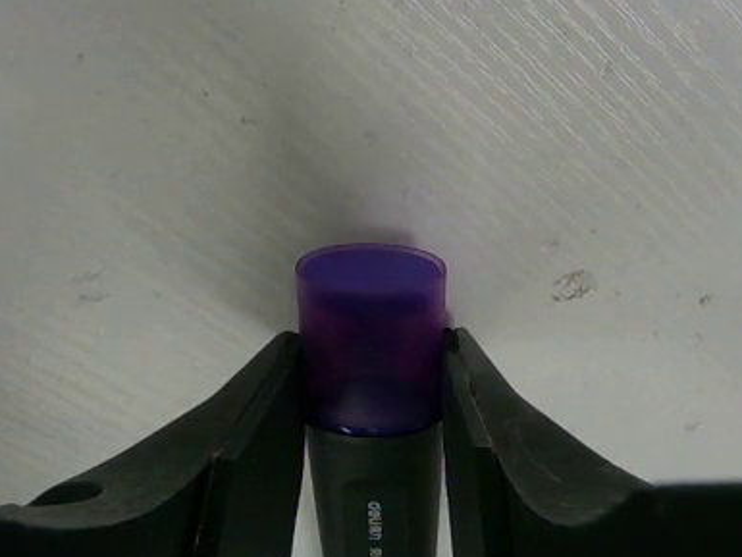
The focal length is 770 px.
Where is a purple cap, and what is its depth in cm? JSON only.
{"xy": [371, 299], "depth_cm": 12.5}
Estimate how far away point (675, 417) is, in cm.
16.3
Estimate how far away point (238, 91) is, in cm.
12.7
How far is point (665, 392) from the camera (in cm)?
15.9
